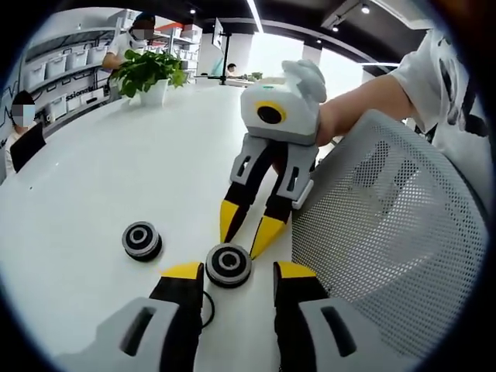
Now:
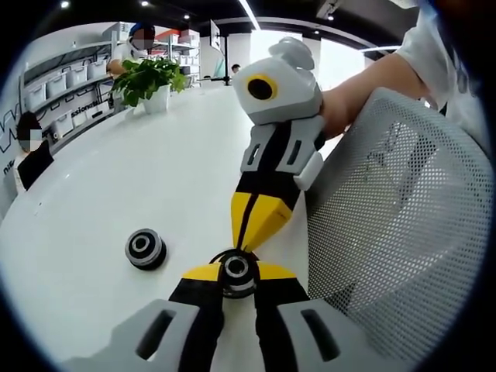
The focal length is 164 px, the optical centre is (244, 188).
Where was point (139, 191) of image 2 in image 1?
[134, 184]
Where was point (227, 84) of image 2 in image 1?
[223, 83]
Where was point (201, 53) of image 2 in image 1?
[201, 49]
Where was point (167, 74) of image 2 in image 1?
[167, 69]
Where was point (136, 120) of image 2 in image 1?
[131, 111]
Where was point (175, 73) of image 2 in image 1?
[175, 68]
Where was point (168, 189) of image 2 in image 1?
[163, 184]
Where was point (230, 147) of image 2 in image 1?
[224, 149]
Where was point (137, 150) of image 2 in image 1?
[132, 143]
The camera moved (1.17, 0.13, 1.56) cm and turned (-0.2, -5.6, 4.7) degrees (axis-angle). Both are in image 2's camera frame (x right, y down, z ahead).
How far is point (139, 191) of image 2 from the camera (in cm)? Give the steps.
Same point in image 1: (134, 184)
Lens distortion: too large to triangulate
Depth by eye ≈ 21.6 cm
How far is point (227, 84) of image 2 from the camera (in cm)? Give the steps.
Same point in image 1: (223, 83)
Lens distortion: too large to triangulate
Depth by eye ≈ 177.0 cm
